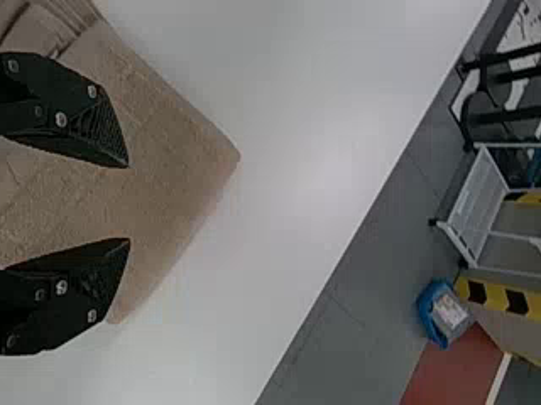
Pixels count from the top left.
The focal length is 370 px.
Q: distance camera the point at <411, 265>
Options: 915 mm | 1840 mm | 1298 mm
A: 1840 mm
Q: distance camera the point at <540, 380>
Options: 4301 mm | 2819 mm
A: 2819 mm
Q: distance camera the point at <426, 176>
Options: 3640 mm | 1874 mm | 7070 mm
A: 1874 mm
